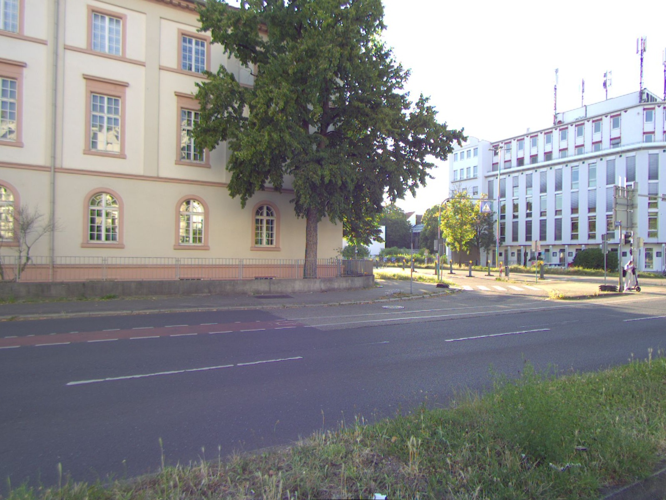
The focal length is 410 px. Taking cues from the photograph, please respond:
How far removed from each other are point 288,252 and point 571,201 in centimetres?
5270

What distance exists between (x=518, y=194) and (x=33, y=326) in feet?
223

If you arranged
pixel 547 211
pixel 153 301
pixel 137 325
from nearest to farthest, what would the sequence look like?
pixel 137 325
pixel 153 301
pixel 547 211

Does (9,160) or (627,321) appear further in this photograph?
(9,160)

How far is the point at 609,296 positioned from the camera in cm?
1608

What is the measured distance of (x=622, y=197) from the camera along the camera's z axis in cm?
2536

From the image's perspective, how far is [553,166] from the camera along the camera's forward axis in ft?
198

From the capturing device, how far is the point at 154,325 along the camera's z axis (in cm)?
933

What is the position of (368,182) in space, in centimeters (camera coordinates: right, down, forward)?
(157, -280, 1776)

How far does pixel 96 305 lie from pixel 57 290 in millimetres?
2657

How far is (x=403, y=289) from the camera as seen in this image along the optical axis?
18606 mm

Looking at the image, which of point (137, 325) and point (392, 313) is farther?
point (392, 313)

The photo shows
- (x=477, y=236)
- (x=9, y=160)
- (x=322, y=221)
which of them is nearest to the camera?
(x=9, y=160)

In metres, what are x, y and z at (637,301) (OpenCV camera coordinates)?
(11.12, 1.82, 14.34)

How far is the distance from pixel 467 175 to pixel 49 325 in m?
71.2

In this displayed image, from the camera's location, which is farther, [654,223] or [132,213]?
[654,223]

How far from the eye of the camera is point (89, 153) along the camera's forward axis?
17954 mm

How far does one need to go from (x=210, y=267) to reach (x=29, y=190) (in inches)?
296

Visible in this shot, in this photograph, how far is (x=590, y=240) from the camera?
57.0m

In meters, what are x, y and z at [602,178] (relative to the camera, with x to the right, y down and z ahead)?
(37.30, -9.44, 54.69)

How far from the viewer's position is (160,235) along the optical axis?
62.6 ft

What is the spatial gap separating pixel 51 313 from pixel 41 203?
26.6ft

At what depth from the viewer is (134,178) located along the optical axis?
18.6 metres
